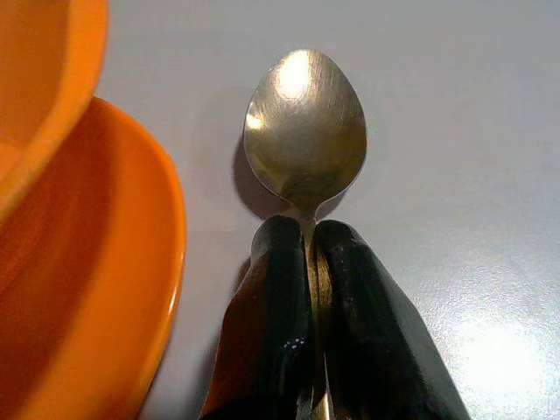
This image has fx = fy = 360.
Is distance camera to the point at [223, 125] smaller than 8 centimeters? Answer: no
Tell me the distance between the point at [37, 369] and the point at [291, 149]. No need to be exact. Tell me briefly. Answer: 10 centimeters or so.
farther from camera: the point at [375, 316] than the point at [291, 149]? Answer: no
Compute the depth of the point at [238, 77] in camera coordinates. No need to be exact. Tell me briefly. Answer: 15 centimeters.
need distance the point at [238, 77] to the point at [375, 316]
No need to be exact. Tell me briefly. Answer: 12 centimeters or so.
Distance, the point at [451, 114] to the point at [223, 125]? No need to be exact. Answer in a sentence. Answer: I'd say 9 centimeters.
